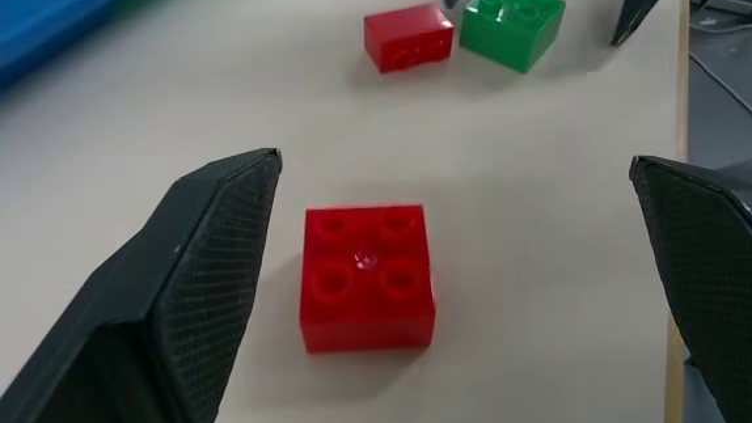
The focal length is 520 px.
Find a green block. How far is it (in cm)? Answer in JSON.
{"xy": [511, 22], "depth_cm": 20.1}
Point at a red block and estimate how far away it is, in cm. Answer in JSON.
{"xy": [364, 297], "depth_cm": 11.9}
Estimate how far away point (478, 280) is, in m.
0.136
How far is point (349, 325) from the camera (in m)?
0.116
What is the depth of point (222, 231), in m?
0.073
